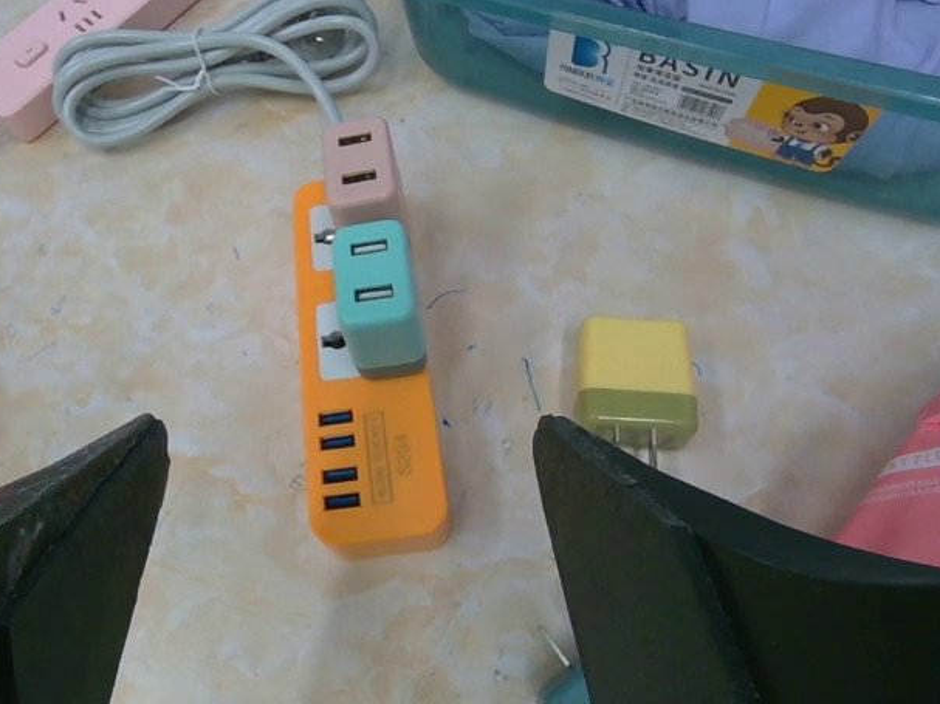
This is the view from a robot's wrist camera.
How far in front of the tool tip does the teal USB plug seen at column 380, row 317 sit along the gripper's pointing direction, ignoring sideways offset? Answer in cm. 6.1 cm
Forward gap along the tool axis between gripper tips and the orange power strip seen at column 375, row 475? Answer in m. 0.035 m
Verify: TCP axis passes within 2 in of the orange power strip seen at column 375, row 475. No
